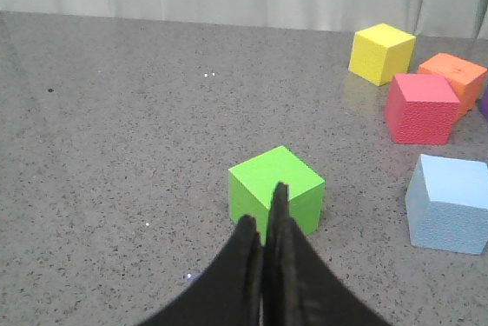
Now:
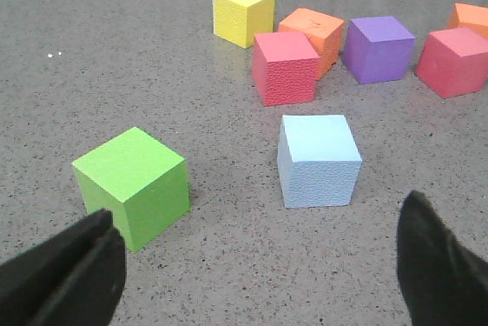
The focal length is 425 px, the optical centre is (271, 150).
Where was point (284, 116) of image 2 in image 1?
[422, 155]
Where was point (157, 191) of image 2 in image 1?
[297, 206]
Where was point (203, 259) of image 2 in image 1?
hidden
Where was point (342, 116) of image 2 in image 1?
[484, 164]
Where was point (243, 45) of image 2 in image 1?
[377, 83]
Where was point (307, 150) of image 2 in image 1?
[446, 192]
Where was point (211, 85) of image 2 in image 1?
[343, 117]
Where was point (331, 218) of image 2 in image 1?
[460, 265]
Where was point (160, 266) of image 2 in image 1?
hidden
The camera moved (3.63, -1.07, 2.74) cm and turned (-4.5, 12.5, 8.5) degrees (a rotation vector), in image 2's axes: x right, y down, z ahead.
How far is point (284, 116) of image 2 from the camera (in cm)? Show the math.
In image 1: (422, 155)
Lens distortion: small
Corrected for the turn = (422, 155) rotated by (4.5, -12.5, -8.5) degrees = (321, 107)
Shift in x = 321 − 284 = 37 px
Pixels from centre = 321 − 271 = 50 px
Depth = (focal length × move right − pixels from centre × move ahead) ÷ shift = (425 × 3.63 − 50 × 2.74) ÷ 37 = (1542.75 − 137) ÷ 37 = 1405.75 ÷ 37 = 38.0 cm
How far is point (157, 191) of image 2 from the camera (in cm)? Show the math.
In image 1: (297, 206)
Lens distortion: small
Corrected for the turn = (297, 206) rotated by (4.5, -12.5, -8.5) degrees = (210, 175)
Shift in x = 210 − 157 = 53 px
Pixels from centre = 210 − 271 = -61 px
Depth = (focal length × move right − pixels from centre × move ahead) ÷ shift = (425 × 3.63 − (-61) × 2.74) ÷ 53 = (1542.75 − (-167.14)) ÷ 53 = 1709.89 ÷ 53 = 32.3 cm
